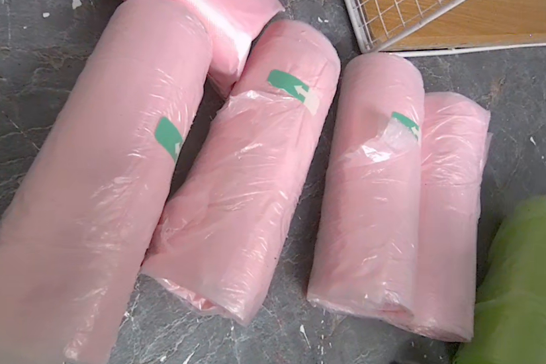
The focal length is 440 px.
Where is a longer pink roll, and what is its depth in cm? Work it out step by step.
Position in the image: (228, 214)
Edges: (201, 148), (302, 186)
Size in the image = sqrt((302 - 201)**2 + (186 - 148)**2) = 108 px
Physical size ~ 4.7 cm
Distance from the camera = focal length * physical size / size in the image = 440 * 4.7 / 108 = 19.1 cm
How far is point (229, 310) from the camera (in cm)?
16.5
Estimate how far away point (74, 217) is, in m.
0.148
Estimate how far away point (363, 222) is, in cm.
21.8
